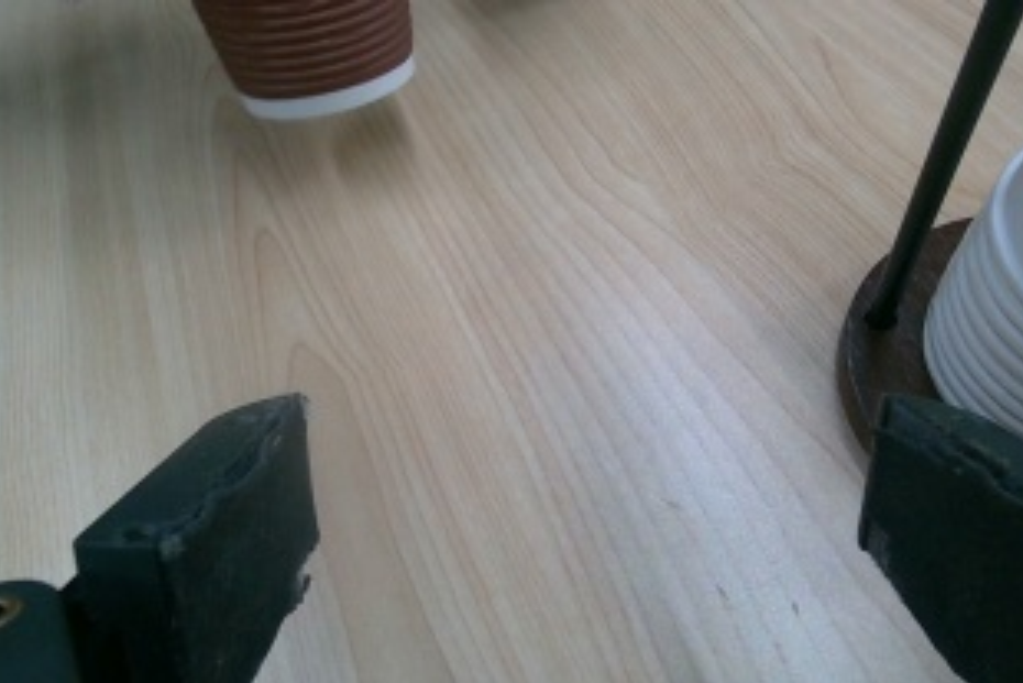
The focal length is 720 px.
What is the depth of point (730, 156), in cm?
25.3
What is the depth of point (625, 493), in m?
0.194
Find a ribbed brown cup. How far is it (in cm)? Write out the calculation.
Position in the image: (305, 47)
Edges: (216, 49), (410, 49)
Apparent size = 410 - 216 = 194 px
Actual size ≈ 6.2 cm
Depth = focal length · actual size / apparent size = 720 · 6.2 / 194 = 23.0 cm
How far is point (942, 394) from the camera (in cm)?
18.2
